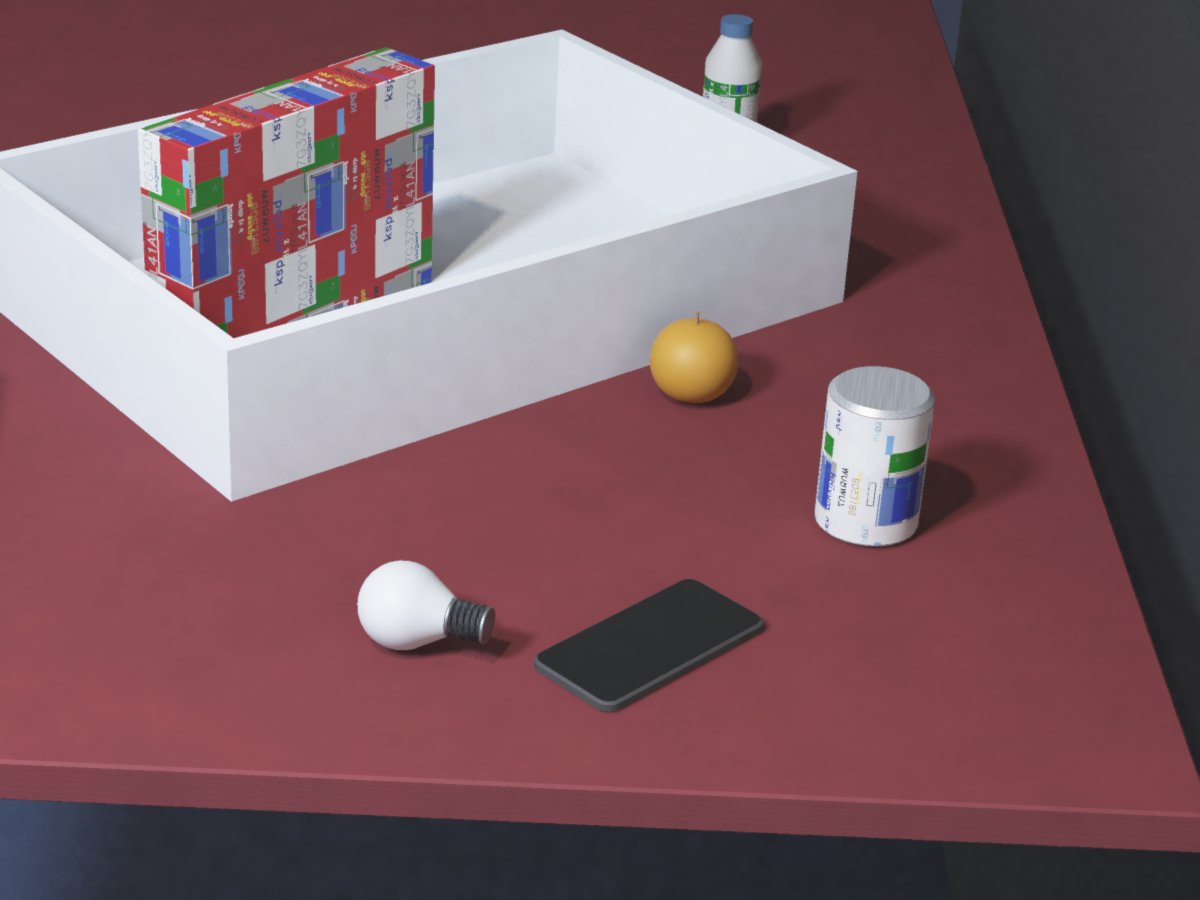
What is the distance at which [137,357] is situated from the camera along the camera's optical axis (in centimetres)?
175.0

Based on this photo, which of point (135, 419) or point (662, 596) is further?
point (135, 419)

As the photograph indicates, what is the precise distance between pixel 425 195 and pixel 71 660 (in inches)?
23.72

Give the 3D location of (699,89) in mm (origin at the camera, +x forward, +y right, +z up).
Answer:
(2455, 103, 372)

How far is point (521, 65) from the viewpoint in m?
2.21

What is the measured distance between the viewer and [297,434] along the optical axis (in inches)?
67.13

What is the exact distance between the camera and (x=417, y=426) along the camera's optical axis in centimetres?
177.6

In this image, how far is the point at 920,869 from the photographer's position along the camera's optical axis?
2.83m

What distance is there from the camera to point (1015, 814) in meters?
1.43

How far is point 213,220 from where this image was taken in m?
1.79

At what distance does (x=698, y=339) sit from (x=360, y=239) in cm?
30.1

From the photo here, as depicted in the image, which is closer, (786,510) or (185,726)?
(185,726)

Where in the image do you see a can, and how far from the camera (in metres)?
[874, 456], 1.640 metres

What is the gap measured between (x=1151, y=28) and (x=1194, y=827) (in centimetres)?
83.2

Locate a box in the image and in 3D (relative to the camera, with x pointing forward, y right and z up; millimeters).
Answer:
[294,194], at (1845, -237, 198)

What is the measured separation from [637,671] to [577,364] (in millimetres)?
399

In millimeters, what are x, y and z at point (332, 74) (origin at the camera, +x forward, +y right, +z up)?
(1889, -212, 298)

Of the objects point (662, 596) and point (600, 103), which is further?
point (600, 103)

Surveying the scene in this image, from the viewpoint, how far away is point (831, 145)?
2338mm
